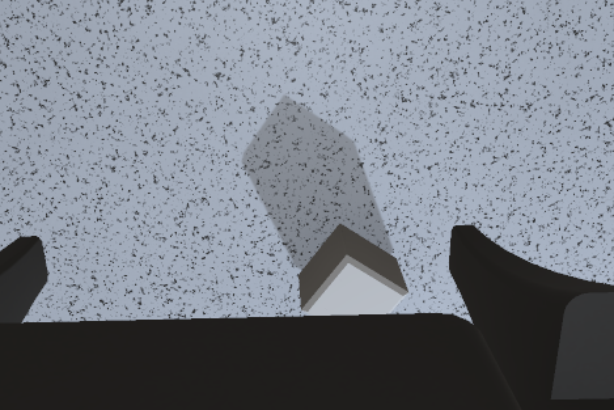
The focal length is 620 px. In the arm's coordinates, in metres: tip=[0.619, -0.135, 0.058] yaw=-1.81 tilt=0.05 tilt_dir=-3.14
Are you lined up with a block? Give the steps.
Block: at (351, 278)
Spot straight below the gripper: (253, 167)
Error right in the image ≈ 0.028 m
Error up in the image ≈ -0.026 m
Image right, in the arm's axes = (cos(yaw), sin(yaw)) = (cos(-1.81), sin(-1.81)) = (-0.237, -0.972)
Image up, in the arm's axes = (-sin(yaw), cos(yaw)) = (0.972, -0.237)
Move = error right × image right + error up × image up = 0.028 × (-0.237, -0.972) + (-0.026) × (0.972, -0.237) = (-0.032, -0.021) m
New position = tip + move = (0.619, -0.135) + (-0.032, -0.021) = (0.587, -0.156) m
Distance to move = √((-0.032)² + (-0.021)²) = 0.038 m
Lined up (within 0.02 m)? 0.038 ≥ 0.02, so no
